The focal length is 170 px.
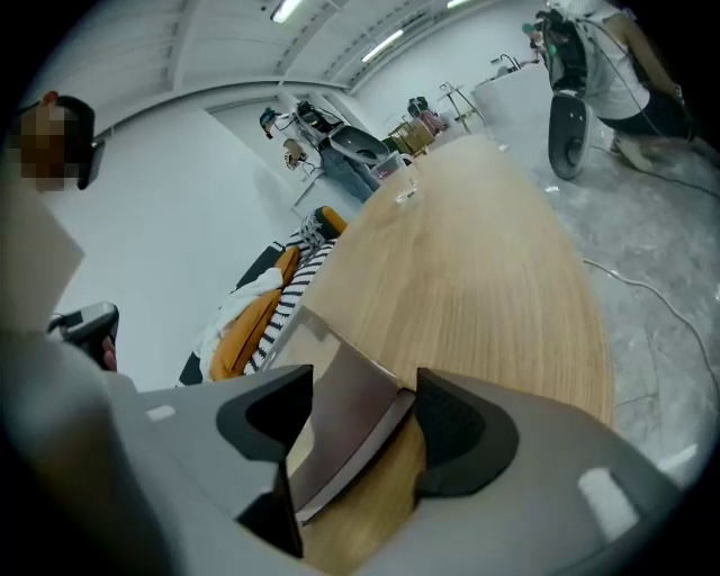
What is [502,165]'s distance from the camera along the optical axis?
19.7 cm

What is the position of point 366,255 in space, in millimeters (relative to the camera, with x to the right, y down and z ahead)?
(7, -57, 319)

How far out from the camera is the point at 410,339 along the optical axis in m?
0.145

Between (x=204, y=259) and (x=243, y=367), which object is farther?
(x=204, y=259)

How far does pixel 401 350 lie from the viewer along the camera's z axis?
144 mm

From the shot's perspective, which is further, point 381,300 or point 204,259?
point 204,259

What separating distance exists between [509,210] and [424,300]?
14.0cm

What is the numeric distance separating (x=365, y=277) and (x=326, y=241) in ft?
2.757

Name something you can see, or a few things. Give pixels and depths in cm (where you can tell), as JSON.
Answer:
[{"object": "table", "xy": [484, 260], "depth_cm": 13.8}, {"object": "book", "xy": [339, 440]}]

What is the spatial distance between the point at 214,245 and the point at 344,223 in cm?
96.3

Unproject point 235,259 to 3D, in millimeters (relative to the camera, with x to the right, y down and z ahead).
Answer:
(-933, -201, 1100)

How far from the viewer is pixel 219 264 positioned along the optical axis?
1.013 m

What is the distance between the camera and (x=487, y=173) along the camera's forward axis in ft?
0.693

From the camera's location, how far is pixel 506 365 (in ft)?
0.265

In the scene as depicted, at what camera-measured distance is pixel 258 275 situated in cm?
113.1

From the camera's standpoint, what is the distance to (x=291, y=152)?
1132 millimetres

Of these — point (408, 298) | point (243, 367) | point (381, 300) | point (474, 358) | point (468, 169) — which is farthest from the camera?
point (243, 367)

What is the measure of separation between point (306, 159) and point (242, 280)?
1.069 metres
